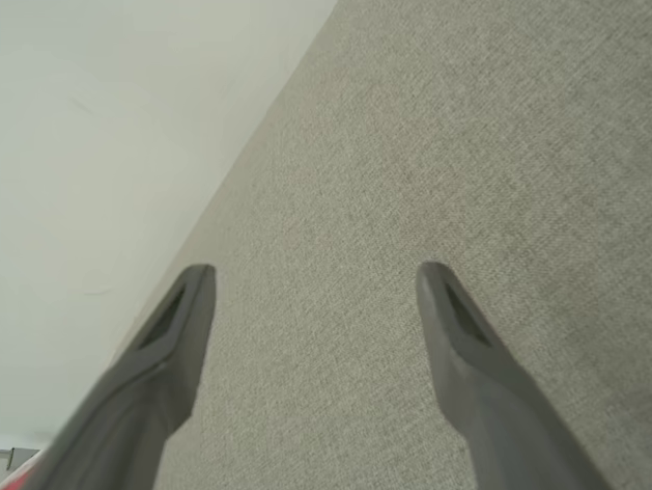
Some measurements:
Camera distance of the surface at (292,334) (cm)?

Roughly 23.3 cm from the viewpoint.

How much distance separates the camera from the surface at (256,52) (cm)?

Its depth is about 52.3 cm.

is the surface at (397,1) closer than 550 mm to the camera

yes

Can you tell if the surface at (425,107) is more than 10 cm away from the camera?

yes

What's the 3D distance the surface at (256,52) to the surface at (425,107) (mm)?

About 373 mm.

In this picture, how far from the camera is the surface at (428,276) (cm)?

10.0 cm or so.

